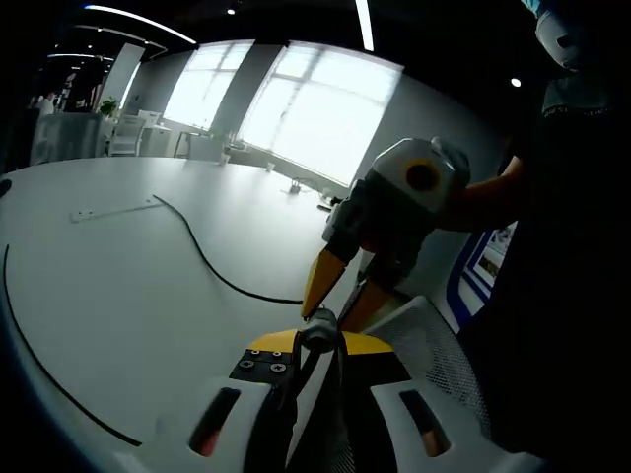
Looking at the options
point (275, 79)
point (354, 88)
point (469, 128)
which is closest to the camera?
point (469, 128)

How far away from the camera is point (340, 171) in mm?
2484

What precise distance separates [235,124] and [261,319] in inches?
128.98

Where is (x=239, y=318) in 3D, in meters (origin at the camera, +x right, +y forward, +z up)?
(-0.128, 0.299, -0.127)

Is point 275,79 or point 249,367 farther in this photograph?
point 275,79

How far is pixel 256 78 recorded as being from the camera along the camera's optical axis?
2.443m

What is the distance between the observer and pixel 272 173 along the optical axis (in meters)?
1.927

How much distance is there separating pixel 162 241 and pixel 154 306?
18.7cm

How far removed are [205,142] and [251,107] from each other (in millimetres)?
1807

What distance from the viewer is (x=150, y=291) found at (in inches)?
9.49

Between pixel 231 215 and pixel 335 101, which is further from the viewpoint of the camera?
pixel 335 101

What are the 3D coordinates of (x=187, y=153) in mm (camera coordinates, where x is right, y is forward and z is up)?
(-912, 1152, 598)

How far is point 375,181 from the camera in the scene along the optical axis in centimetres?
18.2

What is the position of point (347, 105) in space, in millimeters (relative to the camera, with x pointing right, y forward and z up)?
(363, 2263, 1705)

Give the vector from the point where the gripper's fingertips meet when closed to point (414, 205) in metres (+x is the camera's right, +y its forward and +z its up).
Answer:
(0.082, 0.055, 0.089)

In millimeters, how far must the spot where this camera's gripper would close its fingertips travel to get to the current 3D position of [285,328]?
238

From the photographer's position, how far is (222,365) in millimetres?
211

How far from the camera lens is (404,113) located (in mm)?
2013

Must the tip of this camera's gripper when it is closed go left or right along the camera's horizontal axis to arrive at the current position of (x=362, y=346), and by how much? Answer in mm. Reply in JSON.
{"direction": "right", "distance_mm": 18}

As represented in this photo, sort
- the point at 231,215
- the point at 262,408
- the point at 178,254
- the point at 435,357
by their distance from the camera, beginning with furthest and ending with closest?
the point at 231,215
the point at 178,254
the point at 435,357
the point at 262,408

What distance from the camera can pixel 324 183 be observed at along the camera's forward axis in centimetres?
253.7

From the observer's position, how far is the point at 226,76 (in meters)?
2.584

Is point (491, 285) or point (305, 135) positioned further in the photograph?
point (305, 135)

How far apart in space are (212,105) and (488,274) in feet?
14.736

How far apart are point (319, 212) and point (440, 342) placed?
1.088 meters

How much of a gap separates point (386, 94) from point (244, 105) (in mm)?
2092

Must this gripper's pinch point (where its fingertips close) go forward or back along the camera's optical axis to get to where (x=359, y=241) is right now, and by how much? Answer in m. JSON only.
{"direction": "forward", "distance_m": 0.058}
